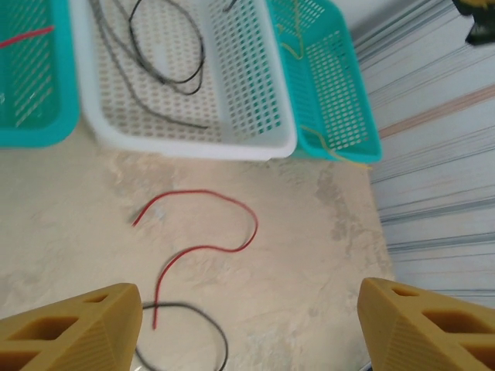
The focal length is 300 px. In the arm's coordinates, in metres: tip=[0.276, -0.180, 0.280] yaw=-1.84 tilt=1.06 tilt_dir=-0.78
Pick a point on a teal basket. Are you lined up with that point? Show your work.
Teal basket: pixel (39, 86)
Where the gripper would land if lowered straight down: (60, 303)
Error right in the image ~ -0.069 m
Error up in the image ~ 0.163 m
Image right, in the arm's axes = (cos(yaw), sin(yaw)) = (cos(-1.84), sin(-1.84)) = (-0.266, -0.964)
Image up, in the arm's axes = (-sin(yaw), cos(yaw)) = (0.964, -0.266)
Move = error right * image right + error up * image up = -0.069 * (-0.266, -0.964) + 0.163 * (0.964, -0.266) = (0.175, 0.023) m
Target = tip + move = (0.276, -0.180) + (0.175, 0.023) = (0.451, -0.157) m
Length of the move = sqrt(0.175**2 + 0.023**2) = 0.177 m
Lined up (within 0.02 m)? 0.177 >= 0.02, so no
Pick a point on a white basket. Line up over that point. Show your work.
White basket: pixel (243, 102)
Where the gripper would land if lowered straight down: (60, 303)
Error right in the image ~ 0.169 m
Error up in the image ~ 0.284 m
Image right, in the arm's axes = (cos(yaw), sin(yaw)) = (cos(-1.84), sin(-1.84)) = (-0.266, -0.964)
Image up, in the arm's axes = (-sin(yaw), cos(yaw)) = (0.964, -0.266)
Move = error right * image right + error up * image up = 0.169 * (-0.266, -0.964) + 0.284 * (0.964, -0.266) = (0.229, -0.238) m
Target = tip + move = (0.276, -0.180) + (0.229, -0.238) = (0.505, -0.418) m
Length of the move = sqrt(0.229**2 + (-0.238)**2) = 0.330 m
Already lined up (within 0.02 m)? 0.330 >= 0.02, so no
